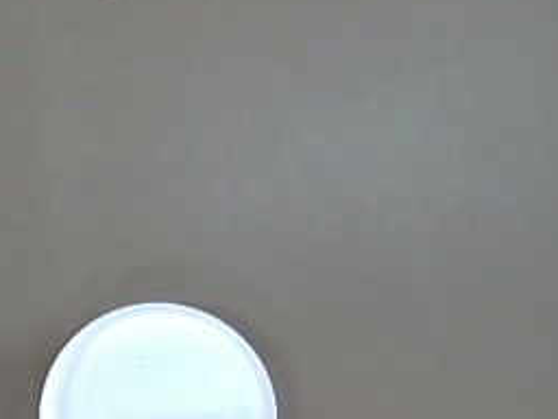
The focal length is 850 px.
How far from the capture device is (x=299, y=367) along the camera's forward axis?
661 mm

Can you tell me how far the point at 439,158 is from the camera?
0.674 metres

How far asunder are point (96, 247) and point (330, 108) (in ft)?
0.688

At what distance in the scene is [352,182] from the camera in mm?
668

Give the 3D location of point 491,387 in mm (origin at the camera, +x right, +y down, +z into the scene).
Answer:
(168, 141, 672)

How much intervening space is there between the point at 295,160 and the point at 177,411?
216 millimetres

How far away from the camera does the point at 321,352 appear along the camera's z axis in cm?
66.3

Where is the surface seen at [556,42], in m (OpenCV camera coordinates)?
(0.210, -0.124, 0.683)

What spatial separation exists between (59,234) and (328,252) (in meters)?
0.209

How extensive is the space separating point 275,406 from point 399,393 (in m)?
0.100

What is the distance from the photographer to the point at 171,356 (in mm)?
649

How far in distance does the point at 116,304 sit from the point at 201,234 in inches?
3.40

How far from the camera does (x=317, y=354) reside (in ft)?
2.173

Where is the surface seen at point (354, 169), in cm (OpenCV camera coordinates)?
(5.7, -2.9, 66.9)

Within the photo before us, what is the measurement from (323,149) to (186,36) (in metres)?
0.136

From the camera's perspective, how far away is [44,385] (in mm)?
646

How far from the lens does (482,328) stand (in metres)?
0.672

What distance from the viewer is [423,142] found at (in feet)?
2.209
